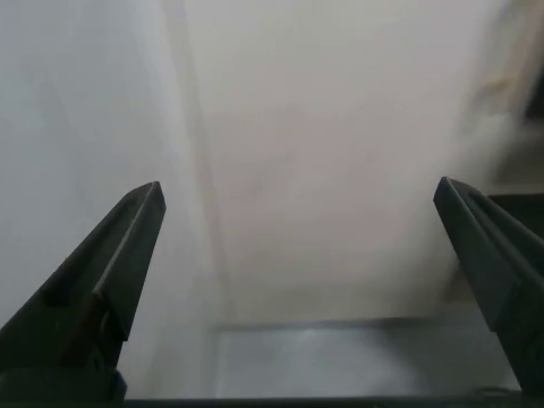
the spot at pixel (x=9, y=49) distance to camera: 7.9 inches.
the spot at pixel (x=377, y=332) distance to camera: 32.1 inches.
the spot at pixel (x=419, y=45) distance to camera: 14.9 inches.
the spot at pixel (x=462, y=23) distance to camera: 14.4 inches.
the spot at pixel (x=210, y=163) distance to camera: 18.0 inches.
